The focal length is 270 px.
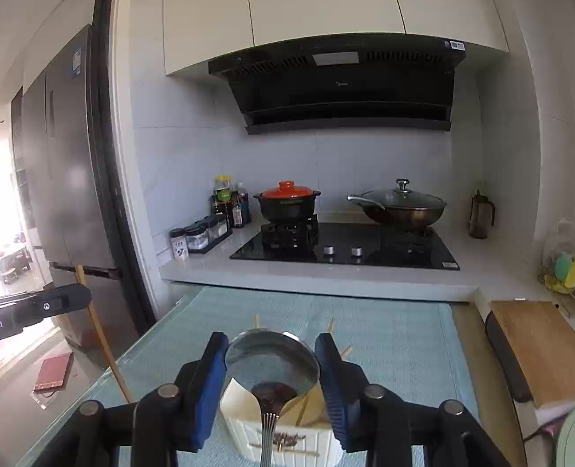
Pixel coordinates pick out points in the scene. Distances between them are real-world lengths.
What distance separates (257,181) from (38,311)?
123.5 cm

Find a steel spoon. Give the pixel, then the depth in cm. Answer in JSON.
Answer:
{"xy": [270, 372], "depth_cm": 9.6}

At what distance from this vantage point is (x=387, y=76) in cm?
84.7

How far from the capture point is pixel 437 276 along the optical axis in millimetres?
681

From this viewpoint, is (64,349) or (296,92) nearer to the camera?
(296,92)

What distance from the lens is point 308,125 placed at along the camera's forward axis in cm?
109.2

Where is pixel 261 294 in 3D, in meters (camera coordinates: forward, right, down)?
(0.771, -0.076, 0.176)

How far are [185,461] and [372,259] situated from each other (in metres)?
0.72

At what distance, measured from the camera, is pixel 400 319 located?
60.4 centimetres

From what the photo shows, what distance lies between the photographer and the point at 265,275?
77.8 cm

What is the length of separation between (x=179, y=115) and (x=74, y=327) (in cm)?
148.2

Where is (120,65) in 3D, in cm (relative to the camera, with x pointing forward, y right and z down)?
(64.2, -52.6, -57.7)

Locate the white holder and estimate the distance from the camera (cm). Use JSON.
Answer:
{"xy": [288, 439], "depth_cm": 25.1}

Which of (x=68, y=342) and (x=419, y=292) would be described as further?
(x=68, y=342)

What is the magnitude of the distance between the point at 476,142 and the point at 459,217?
1.177 ft

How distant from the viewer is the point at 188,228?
0.98 metres

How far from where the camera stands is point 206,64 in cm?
86.3

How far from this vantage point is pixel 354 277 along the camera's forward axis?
722mm

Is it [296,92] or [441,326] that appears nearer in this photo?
[441,326]
